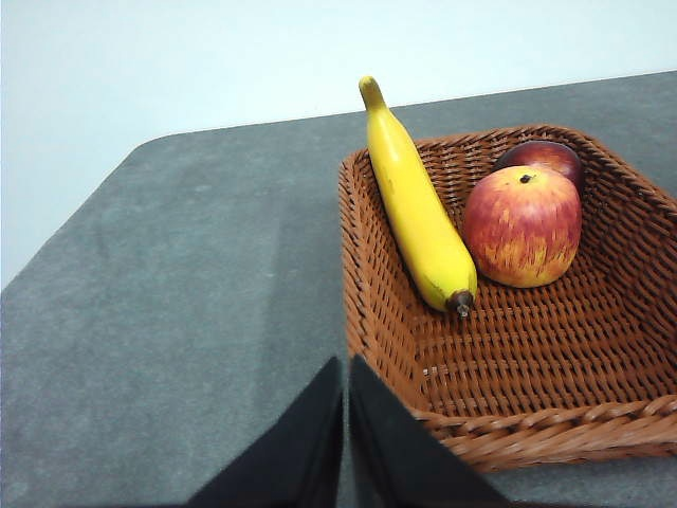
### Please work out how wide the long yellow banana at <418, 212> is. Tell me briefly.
Just about 0.037 metres.

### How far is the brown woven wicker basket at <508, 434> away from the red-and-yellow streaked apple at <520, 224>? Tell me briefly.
Roughly 0.141 metres.

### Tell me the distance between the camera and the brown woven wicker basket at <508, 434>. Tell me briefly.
0.170 metres, roughly.

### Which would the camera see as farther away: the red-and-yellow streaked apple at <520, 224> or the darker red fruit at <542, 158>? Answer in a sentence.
That's the darker red fruit.

